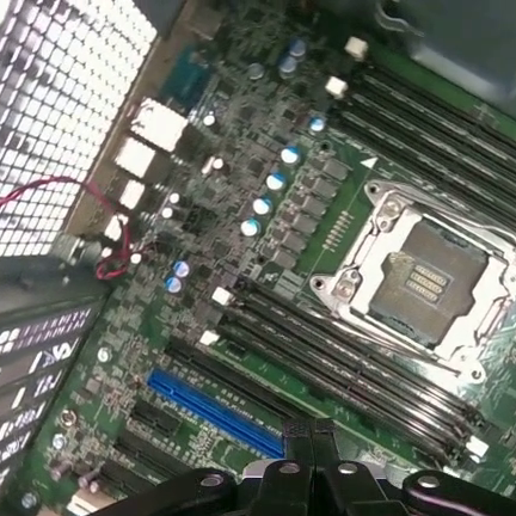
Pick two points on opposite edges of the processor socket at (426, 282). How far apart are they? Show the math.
Actual span: about 7.6 cm
Opposite edges: (393, 350), (459, 216)
Apparent span = sqrt((459 - 393)^2 + (350 - 216)^2) = 149 px
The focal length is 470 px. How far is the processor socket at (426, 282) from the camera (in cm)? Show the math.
Depth = focal length * actual span / apparent span = 470 * 7.6 / 149 = 24.0 cm
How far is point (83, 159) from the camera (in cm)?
20.3
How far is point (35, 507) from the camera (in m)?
0.271
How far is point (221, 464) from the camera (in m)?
0.260
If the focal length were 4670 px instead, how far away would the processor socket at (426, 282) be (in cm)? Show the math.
Depth = focal length * actual span / apparent span = 4670 * 7.6 / 149 = 238.2 cm
